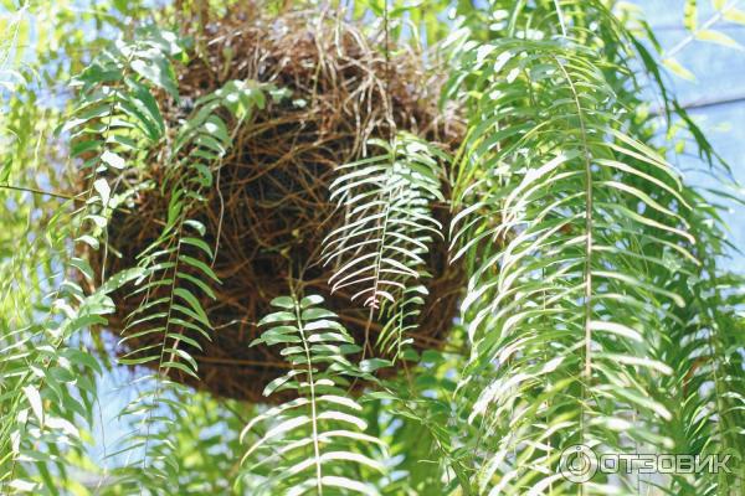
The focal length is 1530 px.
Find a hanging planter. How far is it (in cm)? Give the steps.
Pixel: (286, 190)
Opposite edges: (200, 387), (353, 26)
Size in the image = sqrt((353 - 200)^2 + (387 - 26)^2) = 392 px
True size: about 41.9 cm
Distance from the camera = focal length * true size / size in the image = 1530 * 41.9 / 392 = 163.5 cm
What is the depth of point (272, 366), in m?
1.707
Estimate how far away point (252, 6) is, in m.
1.724
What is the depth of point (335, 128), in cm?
162.2
